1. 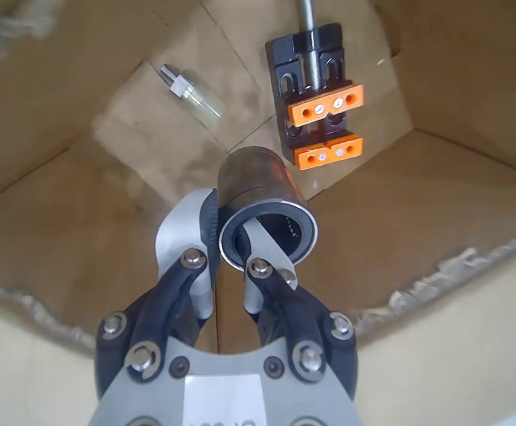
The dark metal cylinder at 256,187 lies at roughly 0.13 m from the camera.
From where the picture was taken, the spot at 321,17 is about 0.18 m away.
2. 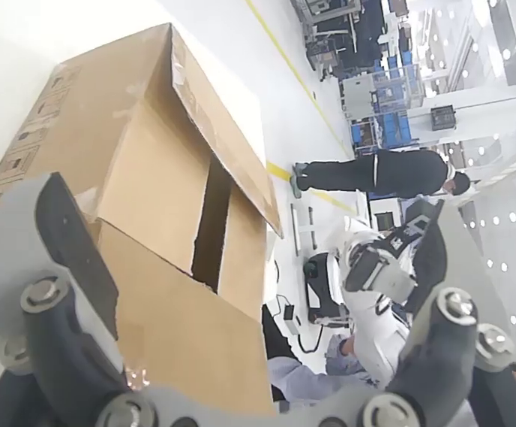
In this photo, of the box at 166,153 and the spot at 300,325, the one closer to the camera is the box at 166,153.
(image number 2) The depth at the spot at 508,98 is 6.11 m.
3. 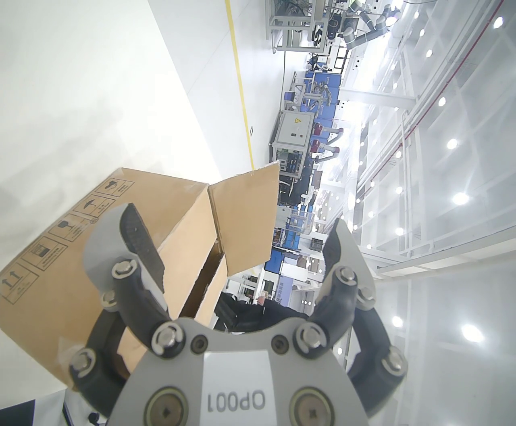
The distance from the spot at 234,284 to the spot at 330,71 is 6.16 m.
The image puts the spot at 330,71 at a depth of 5.16 m.
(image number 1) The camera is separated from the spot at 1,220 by 0.11 m.
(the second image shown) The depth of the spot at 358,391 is 0.07 m.
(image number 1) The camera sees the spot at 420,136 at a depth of 0.25 m.
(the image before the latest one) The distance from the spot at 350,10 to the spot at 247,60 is 2.82 m.
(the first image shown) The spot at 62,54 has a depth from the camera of 0.08 m.
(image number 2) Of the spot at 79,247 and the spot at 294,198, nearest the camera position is the spot at 79,247.
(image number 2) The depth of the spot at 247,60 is 2.87 m.
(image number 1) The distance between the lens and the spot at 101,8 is 0.07 m.
